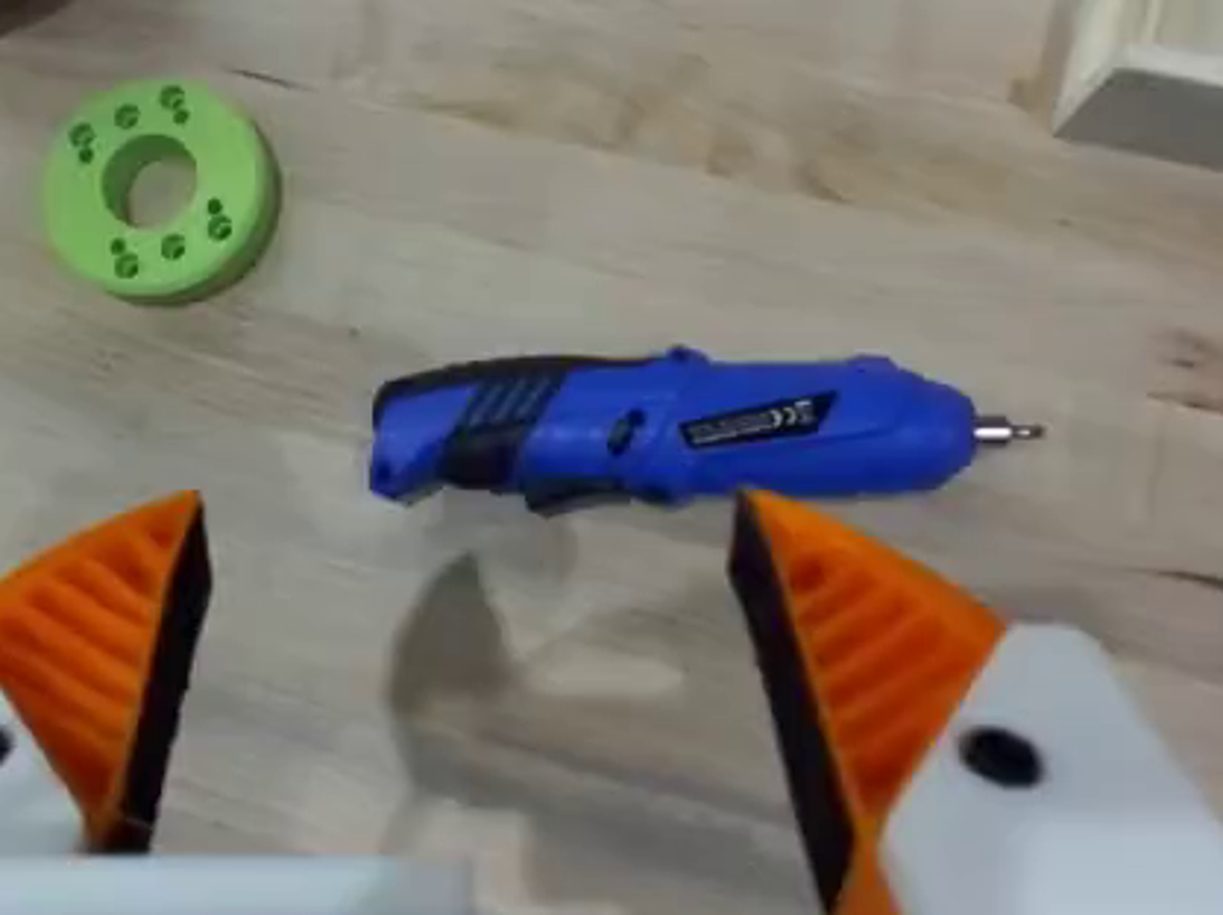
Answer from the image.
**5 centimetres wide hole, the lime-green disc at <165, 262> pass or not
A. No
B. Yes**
A

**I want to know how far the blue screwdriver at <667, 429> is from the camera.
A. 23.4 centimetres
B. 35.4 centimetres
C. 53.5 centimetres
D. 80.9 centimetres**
B

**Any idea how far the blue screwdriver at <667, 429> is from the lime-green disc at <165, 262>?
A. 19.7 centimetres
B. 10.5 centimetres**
A

